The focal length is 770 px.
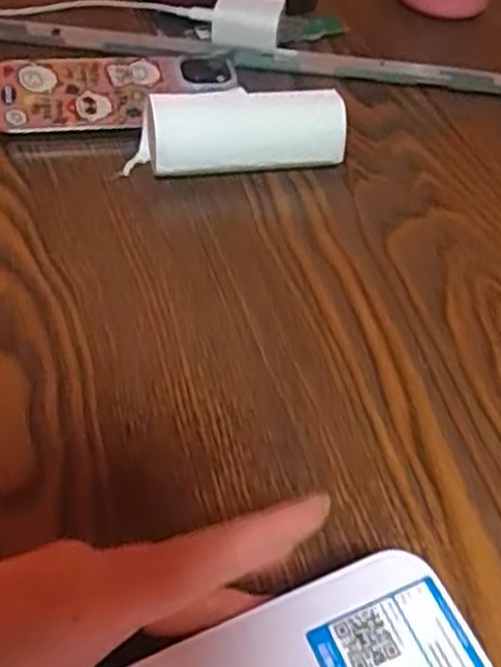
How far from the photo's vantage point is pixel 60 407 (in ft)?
1.02

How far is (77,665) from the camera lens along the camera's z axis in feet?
0.67

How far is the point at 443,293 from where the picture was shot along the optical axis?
0.37 meters

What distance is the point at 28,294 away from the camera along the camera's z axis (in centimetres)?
35.4

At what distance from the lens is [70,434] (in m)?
0.31

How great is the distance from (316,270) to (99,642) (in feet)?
0.70

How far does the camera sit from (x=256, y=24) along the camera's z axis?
0.46 metres

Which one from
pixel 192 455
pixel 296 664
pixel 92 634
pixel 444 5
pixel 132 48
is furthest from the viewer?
pixel 444 5

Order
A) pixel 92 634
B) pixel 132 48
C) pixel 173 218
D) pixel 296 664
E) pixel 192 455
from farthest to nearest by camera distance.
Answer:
pixel 132 48
pixel 173 218
pixel 192 455
pixel 296 664
pixel 92 634

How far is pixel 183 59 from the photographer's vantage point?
18.20 inches

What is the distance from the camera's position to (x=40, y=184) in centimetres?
41.1

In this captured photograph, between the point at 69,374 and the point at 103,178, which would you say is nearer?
the point at 69,374

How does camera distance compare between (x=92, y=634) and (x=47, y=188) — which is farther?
(x=47, y=188)

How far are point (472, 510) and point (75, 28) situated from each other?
368 mm

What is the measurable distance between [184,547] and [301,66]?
33.8 cm

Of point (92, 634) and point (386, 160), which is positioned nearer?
point (92, 634)

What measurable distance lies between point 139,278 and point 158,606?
17.9cm

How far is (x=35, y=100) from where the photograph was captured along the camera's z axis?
0.42 m

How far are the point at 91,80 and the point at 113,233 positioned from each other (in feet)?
0.37

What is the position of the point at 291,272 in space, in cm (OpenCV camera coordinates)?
(2.0, -3.0, 37.2)

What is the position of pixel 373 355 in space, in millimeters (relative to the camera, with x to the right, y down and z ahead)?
(54, 10, 346)

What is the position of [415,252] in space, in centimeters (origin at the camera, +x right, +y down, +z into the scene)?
(8.3, -4.1, 38.9)

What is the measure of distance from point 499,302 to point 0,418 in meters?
0.23
